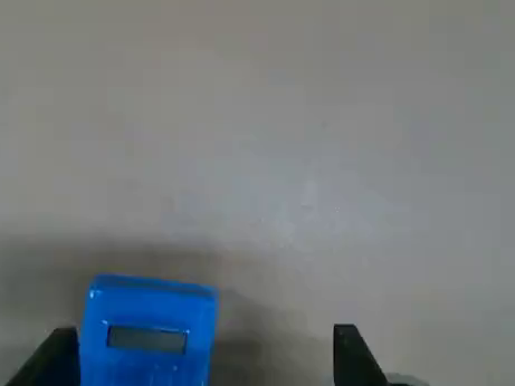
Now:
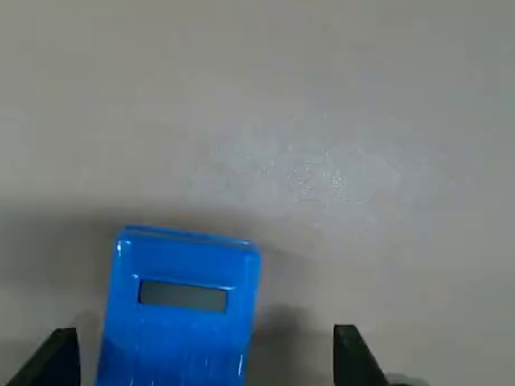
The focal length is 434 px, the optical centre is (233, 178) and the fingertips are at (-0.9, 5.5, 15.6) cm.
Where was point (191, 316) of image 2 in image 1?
[154, 355]
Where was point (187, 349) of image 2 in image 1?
[151, 380]
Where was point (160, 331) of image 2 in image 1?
[126, 368]
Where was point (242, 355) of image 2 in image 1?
[203, 381]
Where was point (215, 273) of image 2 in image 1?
[175, 318]
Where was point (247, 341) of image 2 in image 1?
[205, 373]
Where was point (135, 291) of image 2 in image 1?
[105, 335]
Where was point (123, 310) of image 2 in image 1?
[94, 349]
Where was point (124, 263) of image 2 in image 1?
[95, 310]
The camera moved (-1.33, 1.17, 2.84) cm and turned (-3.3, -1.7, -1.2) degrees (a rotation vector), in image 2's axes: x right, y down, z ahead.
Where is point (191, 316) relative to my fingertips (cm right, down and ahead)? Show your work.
Match in image 1: (154, 355)
Lens distortion: small
Without the rotation = (154, 355) rotated by (3.3, 1.7, 1.2) degrees = (165, 324)
Parallax in x = 165 - 191 = -26 px
Pixels from centre = 165 - 233 = -68 px
Depth = (focal length * move right - pixels from centre * move ahead) / parallax = (434 * (-1.33) - (-68) * 2.84) / (-26) = (-577.22 - (-193.12)) / (-26) = -384.1 / (-26) = 14.8 cm
Right of the camera = (x - centre x) * depth / focal length = (191 - 233) * 14.8 / 434 = -1.4 cm
Down from the camera = (y - centre y) * depth / focal length = (316 - 178) * 14.8 / 434 = 4.7 cm
From the fingertips = (right, down, depth) - fingertips = (-1.4, 4.7, 14.8) - (-0.9, 5.5, 15.6) = (-0.5, -0.8, -0.8) cm
Is that point where the fingertips would close? yes
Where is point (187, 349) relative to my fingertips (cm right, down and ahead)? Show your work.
Match in image 1: (151, 380)
Lens distortion: small
Without the rotation = (151, 380) rotated by (3.3, 1.7, 1.2) degrees = (162, 348)
Parallax in x = 162 - 187 = -25 px
Pixels from centre = 162 - 233 = -71 px
Depth = (focal length * move right - pixels from centre * move ahead) / parallax = (434 * (-1.33) - (-71) * 2.84) / (-25) = (-577.22 - (-201.64)) / (-25) = -375.58 / (-25) = 15.0 cm
Right of the camera = (x - centre x) * depth / focal length = (187 - 233) * 15.0 / 434 = -1.6 cm
Down from the camera = (y - centre y) * depth / focal length = (349 - 178) * 15.0 / 434 = 5.9 cm
From the fingertips = (right, down, depth) - fingertips = (-1.6, 5.9, 15.0) - (-0.9, 5.5, 15.6) = (-0.7, 0.4, -0.6) cm
Is that point where the fingertips would close? yes
